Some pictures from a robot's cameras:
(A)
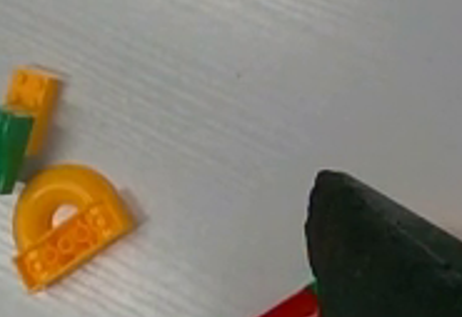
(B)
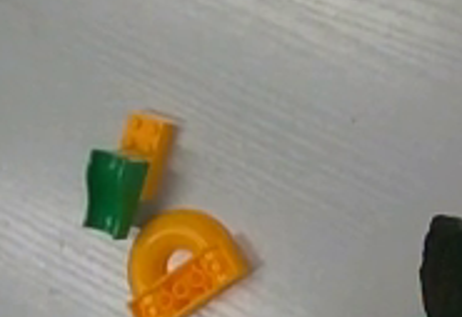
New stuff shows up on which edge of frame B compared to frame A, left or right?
Left
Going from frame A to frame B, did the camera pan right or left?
Left
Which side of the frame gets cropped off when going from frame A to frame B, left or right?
Right
